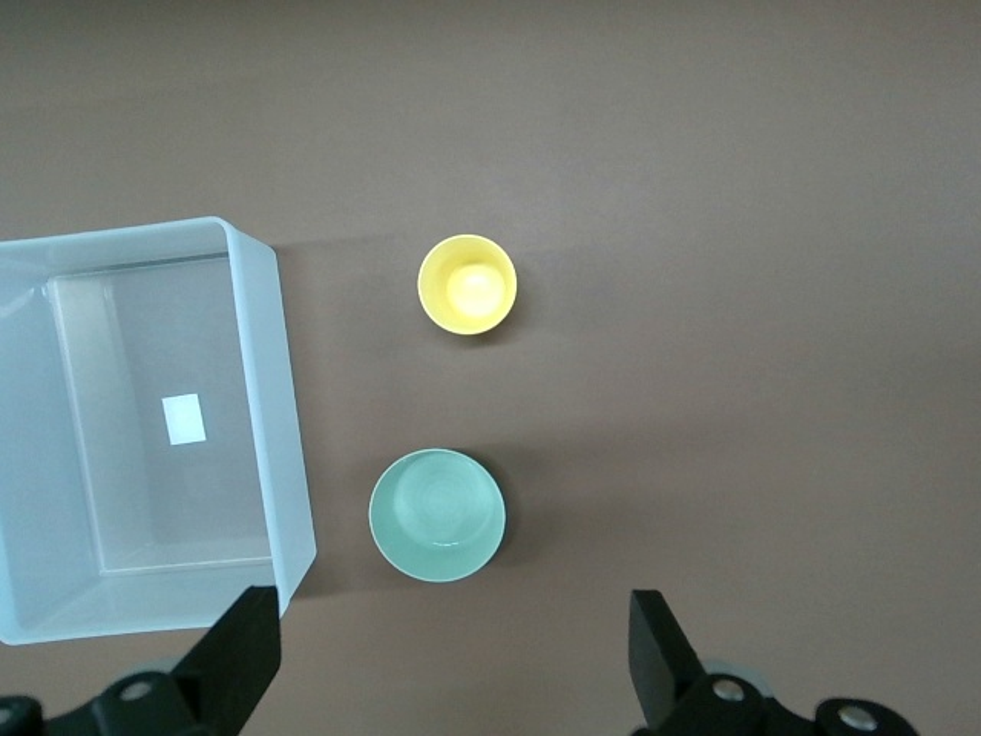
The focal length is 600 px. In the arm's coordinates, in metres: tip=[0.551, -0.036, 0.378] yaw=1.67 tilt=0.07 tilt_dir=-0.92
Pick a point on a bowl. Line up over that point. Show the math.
Bowl: pixel (437, 514)
Spot straight below the gripper: (508, 390)
Error right in the picture ≈ -0.069 m
Error up in the picture ≈ -0.117 m
Picture right, in the arm's axes = (cos(yaw), sin(yaw)) = (cos(1.67), sin(1.67)) = (-0.099, 0.995)
Picture up, in the arm's axes = (-sin(yaw), cos(yaw)) = (-0.995, -0.099)
Move = error right × picture right + error up × picture up = -0.069 × (-0.099, 0.995) + (-0.117) × (-0.995, -0.099) = (0.123, -0.057) m
New position = tip + move = (0.551, -0.036) + (0.123, -0.057) = (0.674, -0.093) m
Distance to move = √(0.123² + (-0.057)²) = 0.136 m
Lined up to begin with (within 0.02 m)? 0.136 ≥ 0.02, so no
